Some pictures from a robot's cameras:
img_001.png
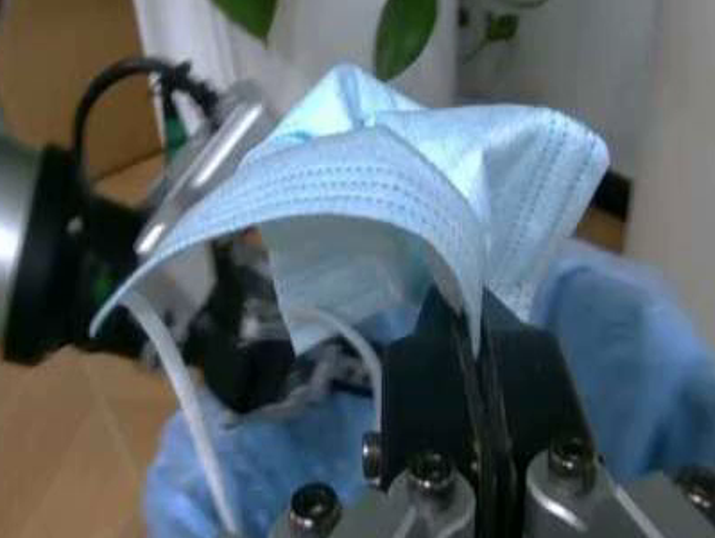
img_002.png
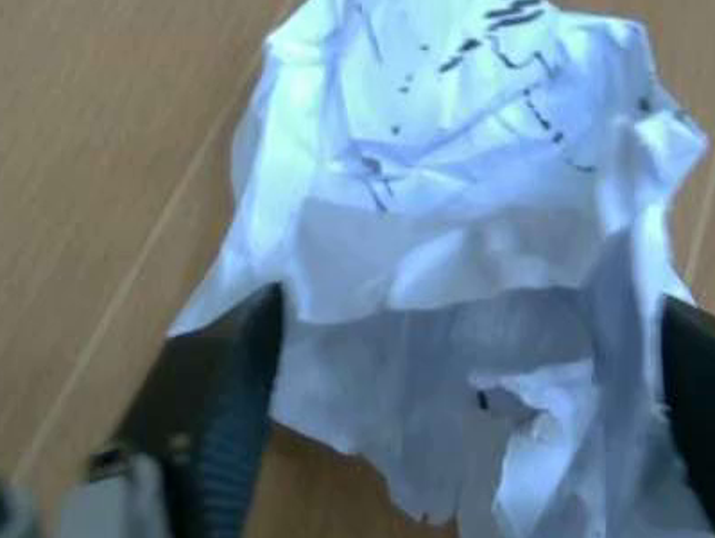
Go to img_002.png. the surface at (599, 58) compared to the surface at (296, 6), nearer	The surface at (599, 58).
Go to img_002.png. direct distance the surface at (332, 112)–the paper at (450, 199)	36 millimetres.
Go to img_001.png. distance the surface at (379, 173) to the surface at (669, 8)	268 millimetres.
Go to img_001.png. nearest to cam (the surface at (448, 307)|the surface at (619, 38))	The surface at (448, 307).
